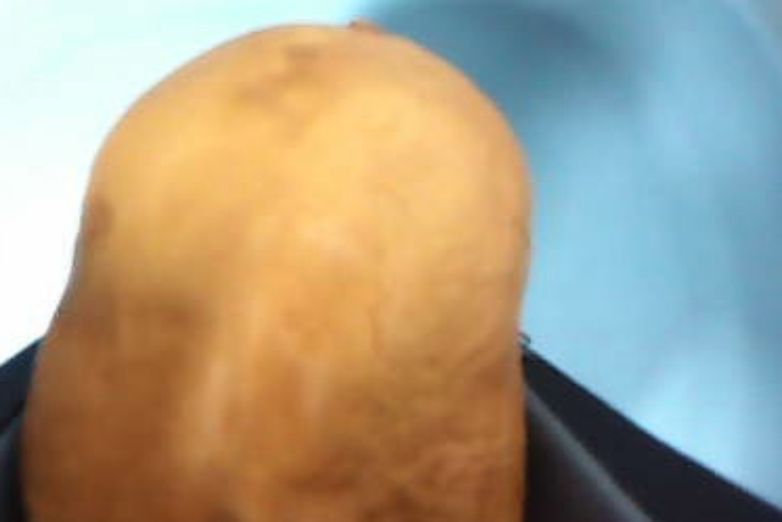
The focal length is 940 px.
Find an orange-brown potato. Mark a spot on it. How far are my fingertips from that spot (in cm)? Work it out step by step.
Where the fingertips would meet: pixel (277, 345), depth ≈ 13.4 cm
Orange-brown potato: pixel (277, 390), depth ≈ 7.9 cm
Ahead = object depth - fingertip depth = 7.9 - 13.4 = -5.5 cm
Right of the fingertips ≈ 0.0 cm
Down from the fingertips ≈ -0.7 cm
Total distance = √(ahead² + right² + down²) = √((-5.5)² + 0.0² + (-0.7)²) = 5.5 cm
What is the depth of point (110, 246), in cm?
9.0
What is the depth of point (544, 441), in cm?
10.1
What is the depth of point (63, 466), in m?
0.086
